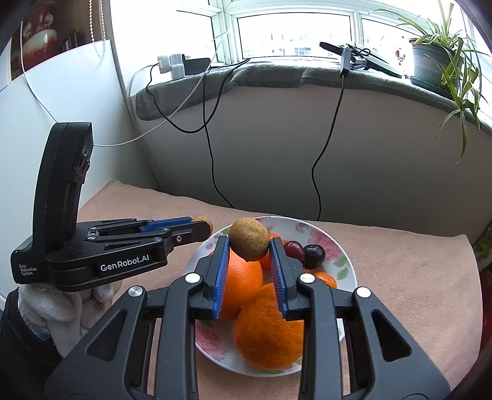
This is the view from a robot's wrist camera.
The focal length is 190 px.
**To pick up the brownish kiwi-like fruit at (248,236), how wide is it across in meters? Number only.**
0.027

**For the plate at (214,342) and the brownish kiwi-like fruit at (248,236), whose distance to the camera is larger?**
plate

